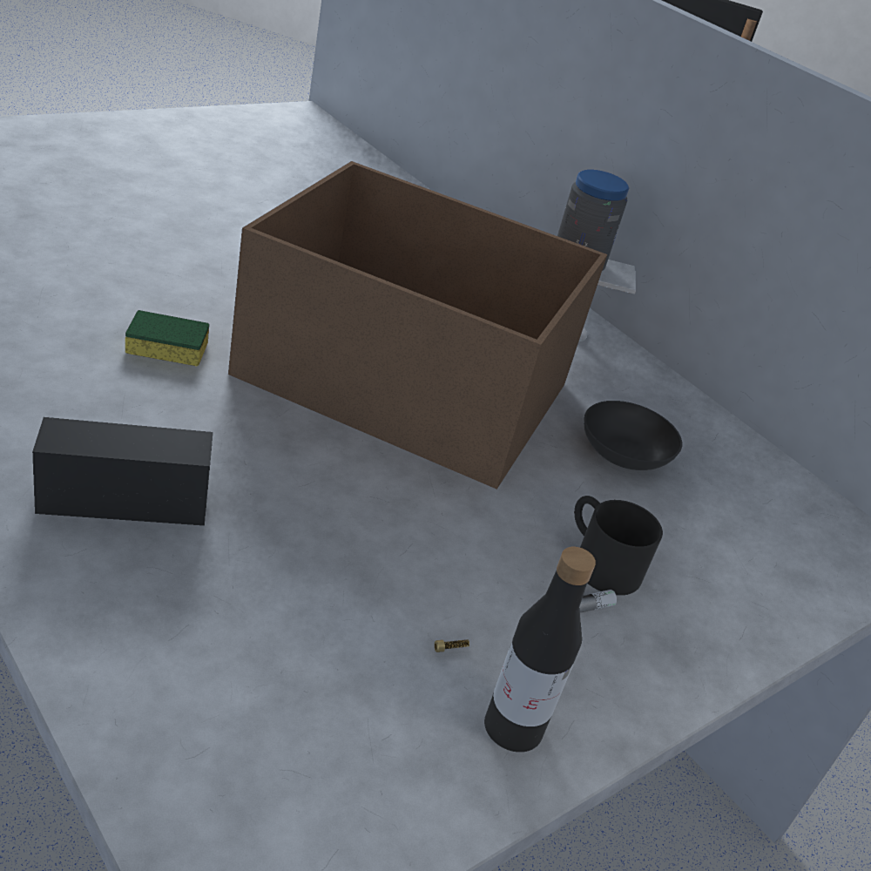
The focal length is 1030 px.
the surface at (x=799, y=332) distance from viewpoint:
146 cm
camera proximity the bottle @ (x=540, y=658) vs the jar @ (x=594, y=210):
the bottle
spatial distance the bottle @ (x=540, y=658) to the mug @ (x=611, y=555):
28 cm
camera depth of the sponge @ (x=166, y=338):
138 cm
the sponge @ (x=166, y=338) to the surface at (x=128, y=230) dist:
37 cm
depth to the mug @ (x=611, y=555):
117 cm
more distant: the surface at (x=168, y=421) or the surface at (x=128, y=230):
the surface at (x=128, y=230)
